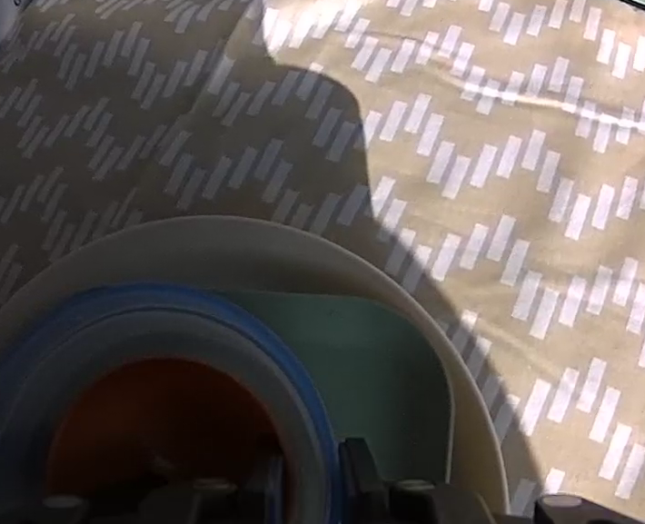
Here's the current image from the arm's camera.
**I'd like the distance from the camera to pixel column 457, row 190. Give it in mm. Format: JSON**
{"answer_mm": 224}

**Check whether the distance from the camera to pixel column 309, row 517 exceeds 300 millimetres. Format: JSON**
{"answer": false}

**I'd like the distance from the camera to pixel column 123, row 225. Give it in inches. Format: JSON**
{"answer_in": 9.4}

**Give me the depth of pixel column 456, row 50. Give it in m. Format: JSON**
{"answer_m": 0.244}

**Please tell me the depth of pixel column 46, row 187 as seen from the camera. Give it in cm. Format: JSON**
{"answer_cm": 25.7}

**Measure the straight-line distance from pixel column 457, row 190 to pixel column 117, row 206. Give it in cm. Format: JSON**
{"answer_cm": 12.3}

